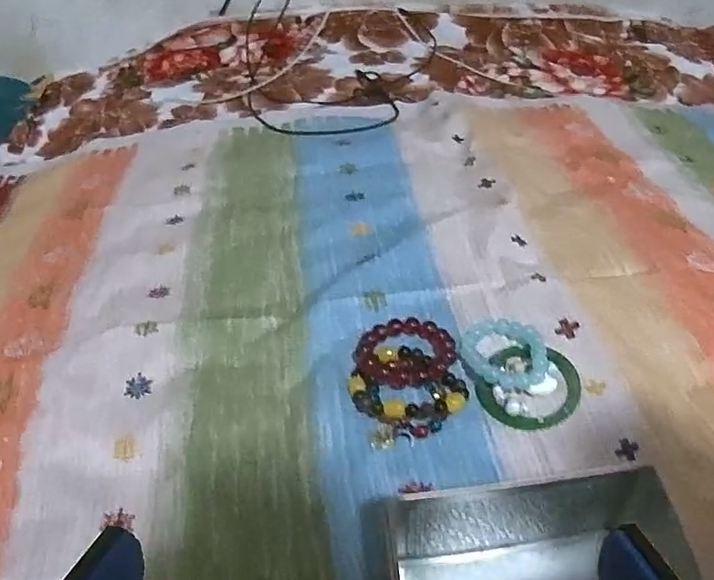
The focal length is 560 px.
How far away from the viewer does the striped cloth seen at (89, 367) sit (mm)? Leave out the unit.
406

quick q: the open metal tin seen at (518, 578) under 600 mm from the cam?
Yes.

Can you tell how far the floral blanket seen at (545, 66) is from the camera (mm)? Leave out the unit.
854

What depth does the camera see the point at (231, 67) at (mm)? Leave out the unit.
889

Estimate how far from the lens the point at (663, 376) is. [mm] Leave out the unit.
369

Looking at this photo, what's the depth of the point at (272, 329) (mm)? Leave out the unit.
432

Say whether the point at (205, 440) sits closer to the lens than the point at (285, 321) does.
Yes.

